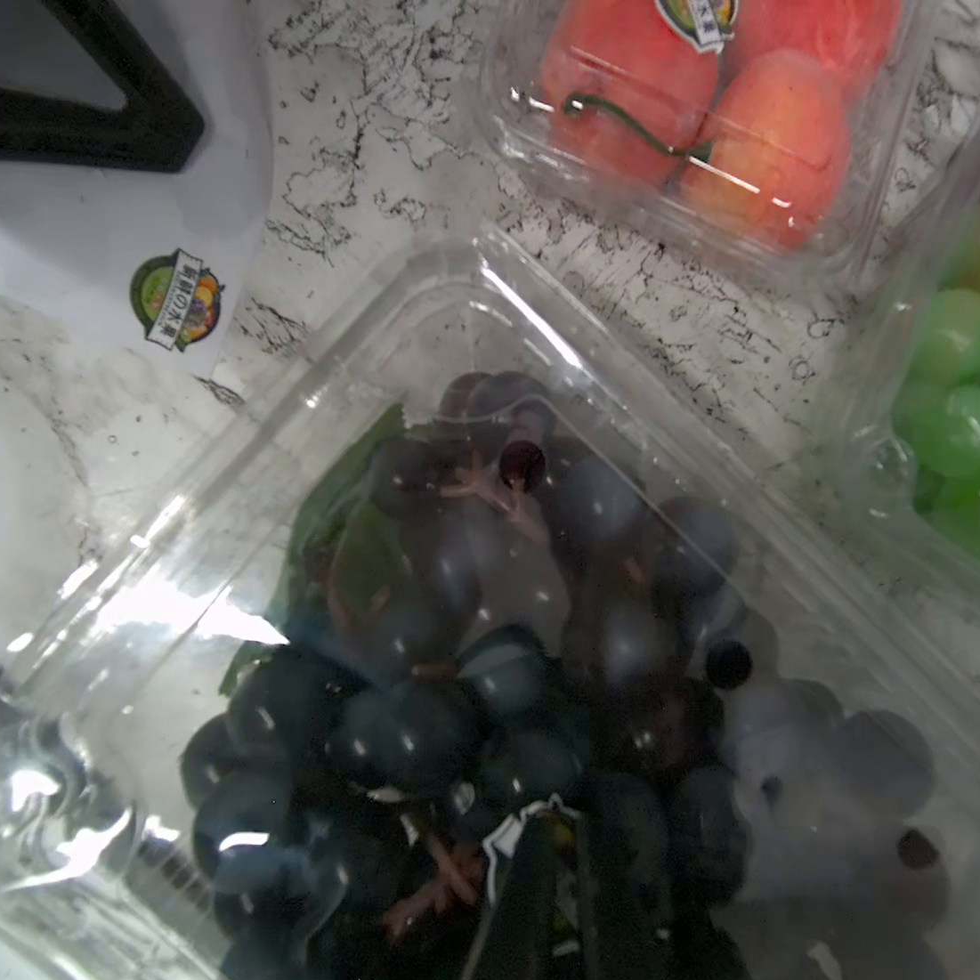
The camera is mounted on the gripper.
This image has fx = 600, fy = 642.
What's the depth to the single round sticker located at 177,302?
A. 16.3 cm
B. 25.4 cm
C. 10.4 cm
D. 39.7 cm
A.
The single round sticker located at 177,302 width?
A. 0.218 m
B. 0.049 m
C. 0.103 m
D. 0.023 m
D.
